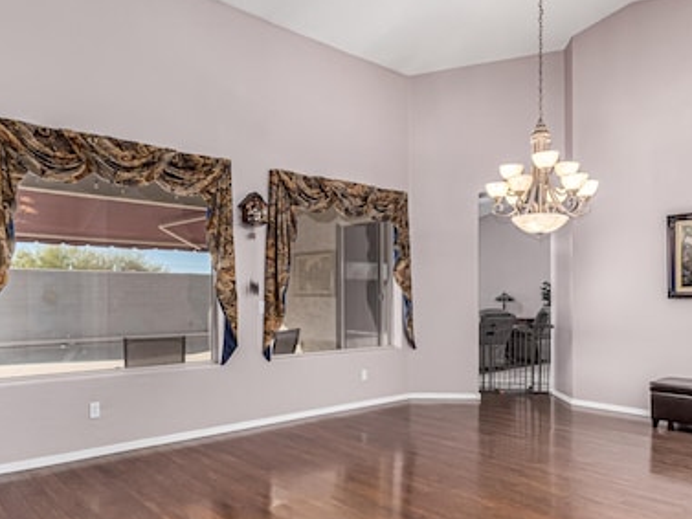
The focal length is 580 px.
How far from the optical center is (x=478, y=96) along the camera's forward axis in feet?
23.8

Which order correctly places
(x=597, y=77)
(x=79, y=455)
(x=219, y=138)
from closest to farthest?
(x=79, y=455) < (x=219, y=138) < (x=597, y=77)

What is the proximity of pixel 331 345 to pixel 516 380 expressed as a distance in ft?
11.7

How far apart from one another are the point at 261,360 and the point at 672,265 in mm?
4271

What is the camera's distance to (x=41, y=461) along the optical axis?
4230 millimetres

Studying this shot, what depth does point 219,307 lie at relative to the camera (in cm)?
545

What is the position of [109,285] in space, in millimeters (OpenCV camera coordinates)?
(-2137, 235, 5078)

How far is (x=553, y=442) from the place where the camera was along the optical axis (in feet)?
16.9

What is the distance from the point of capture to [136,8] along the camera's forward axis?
16.2 ft

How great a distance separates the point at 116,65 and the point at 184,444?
3293mm

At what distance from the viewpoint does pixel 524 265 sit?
40.8ft

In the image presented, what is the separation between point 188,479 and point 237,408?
1447 millimetres

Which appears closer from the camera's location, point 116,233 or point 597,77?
point 116,233

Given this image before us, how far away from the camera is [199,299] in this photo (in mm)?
5485

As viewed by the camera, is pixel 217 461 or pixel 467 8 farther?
pixel 467 8

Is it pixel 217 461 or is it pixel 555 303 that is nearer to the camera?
pixel 217 461

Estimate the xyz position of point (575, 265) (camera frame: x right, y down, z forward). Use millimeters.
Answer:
(2649, 74, 6817)

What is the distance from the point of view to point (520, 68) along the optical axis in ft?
23.6

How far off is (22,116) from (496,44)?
514cm

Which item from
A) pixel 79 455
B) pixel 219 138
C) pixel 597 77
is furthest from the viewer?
pixel 597 77

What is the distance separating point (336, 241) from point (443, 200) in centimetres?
145

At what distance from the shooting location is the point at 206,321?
546 centimetres

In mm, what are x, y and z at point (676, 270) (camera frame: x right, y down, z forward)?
(3328, 121, 5986)
